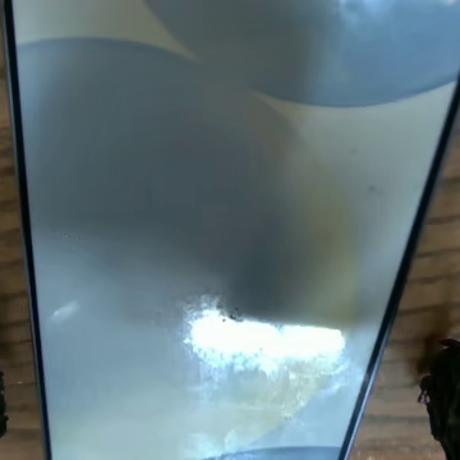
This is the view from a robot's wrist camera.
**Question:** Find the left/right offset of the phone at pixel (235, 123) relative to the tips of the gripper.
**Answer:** Right 0.006m

